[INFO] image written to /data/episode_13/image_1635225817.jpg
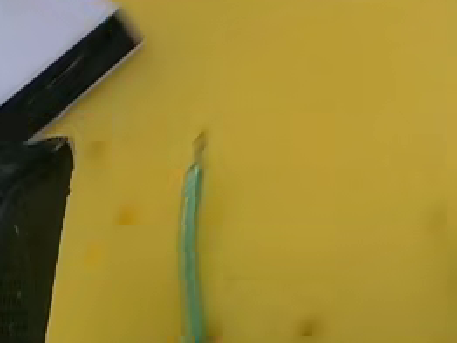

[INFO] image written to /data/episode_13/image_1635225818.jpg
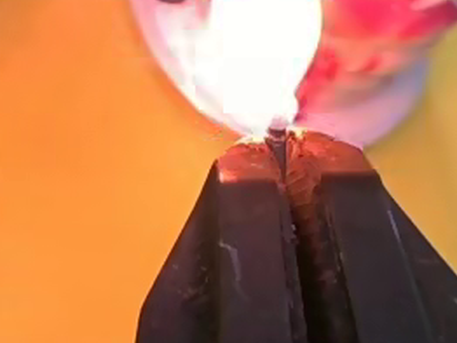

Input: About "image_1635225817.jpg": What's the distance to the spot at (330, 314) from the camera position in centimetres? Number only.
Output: 14.8
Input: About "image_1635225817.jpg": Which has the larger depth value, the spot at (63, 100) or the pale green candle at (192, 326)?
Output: spot at (63, 100)
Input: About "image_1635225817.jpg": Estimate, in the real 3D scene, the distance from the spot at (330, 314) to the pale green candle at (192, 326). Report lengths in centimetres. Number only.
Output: 2.9
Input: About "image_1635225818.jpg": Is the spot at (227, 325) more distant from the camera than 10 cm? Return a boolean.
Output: false
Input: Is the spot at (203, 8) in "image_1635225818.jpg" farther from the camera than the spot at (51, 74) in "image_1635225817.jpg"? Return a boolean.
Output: true
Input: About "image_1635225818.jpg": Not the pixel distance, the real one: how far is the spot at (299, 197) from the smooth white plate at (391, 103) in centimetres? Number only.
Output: 17.2
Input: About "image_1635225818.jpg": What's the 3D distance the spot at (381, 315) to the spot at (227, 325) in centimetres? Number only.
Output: 1.4
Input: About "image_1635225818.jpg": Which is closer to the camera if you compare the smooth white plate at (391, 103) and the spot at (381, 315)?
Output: spot at (381, 315)
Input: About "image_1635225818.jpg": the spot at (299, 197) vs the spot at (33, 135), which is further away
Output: spot at (33, 135)
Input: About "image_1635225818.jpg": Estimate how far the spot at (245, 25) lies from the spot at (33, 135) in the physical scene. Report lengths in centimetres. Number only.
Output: 7.4
